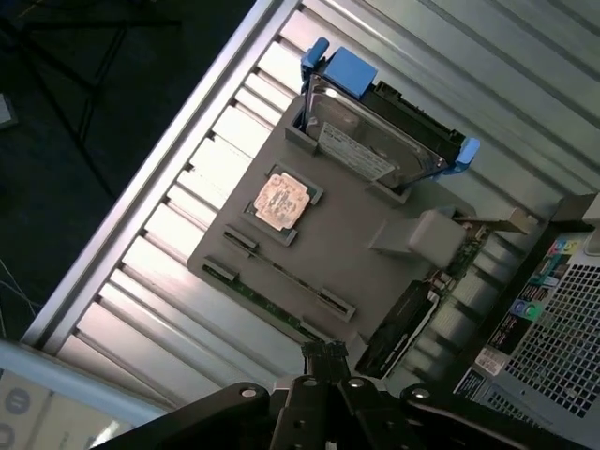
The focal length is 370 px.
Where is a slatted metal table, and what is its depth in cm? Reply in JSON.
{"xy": [185, 274], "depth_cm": 37.1}
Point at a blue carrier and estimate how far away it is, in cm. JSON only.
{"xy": [352, 70], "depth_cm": 21.4}
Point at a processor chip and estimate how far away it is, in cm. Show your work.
Position in the image: (281, 200)
Edges: (268, 223), (295, 179)
Apparent span = √((295 - 268)² + (223 - 179)²) = 52 px
Physical span ≈ 4.9 cm
Depth = focal length × physical span / apparent span = 370 × 4.9 / 52 = 34.9 cm
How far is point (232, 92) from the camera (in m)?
0.374
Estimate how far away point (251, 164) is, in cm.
36.6
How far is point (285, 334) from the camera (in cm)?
36.9
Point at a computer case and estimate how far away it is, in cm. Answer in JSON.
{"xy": [553, 329], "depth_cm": 29.1}
